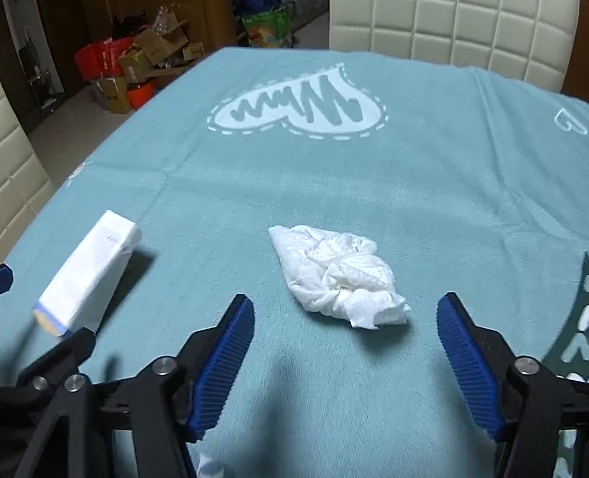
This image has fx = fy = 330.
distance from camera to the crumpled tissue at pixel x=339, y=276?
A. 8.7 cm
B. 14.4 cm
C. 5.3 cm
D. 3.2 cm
B
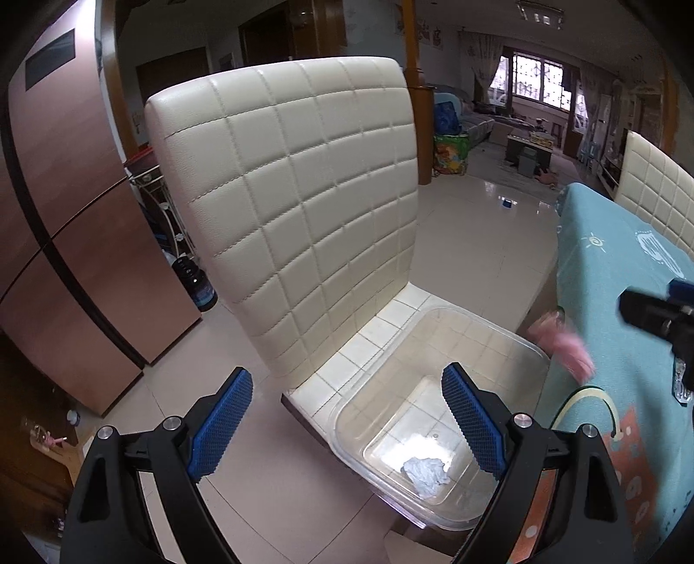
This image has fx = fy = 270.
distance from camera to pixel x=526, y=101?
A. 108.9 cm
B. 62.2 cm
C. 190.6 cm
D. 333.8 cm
D
